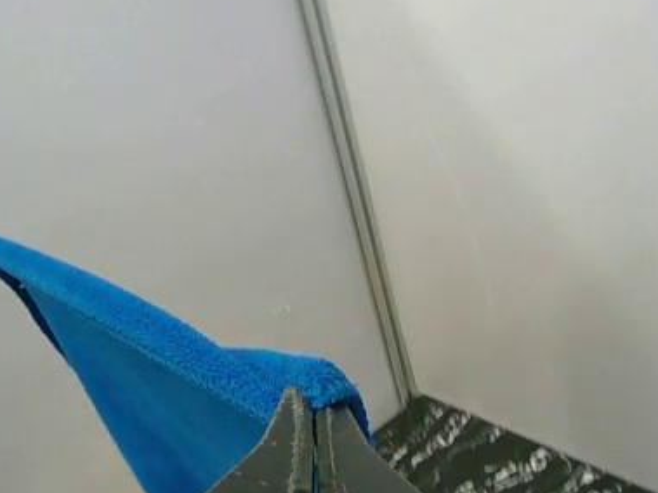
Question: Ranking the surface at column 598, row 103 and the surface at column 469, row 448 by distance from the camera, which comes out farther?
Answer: The surface at column 469, row 448.

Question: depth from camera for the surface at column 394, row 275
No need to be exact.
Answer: Roughly 1137 mm.

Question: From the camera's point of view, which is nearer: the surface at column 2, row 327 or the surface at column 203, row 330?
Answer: The surface at column 2, row 327.

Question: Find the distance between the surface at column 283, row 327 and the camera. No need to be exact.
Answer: Roughly 1061 mm.

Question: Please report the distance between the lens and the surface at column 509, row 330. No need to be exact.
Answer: Roughly 980 mm.

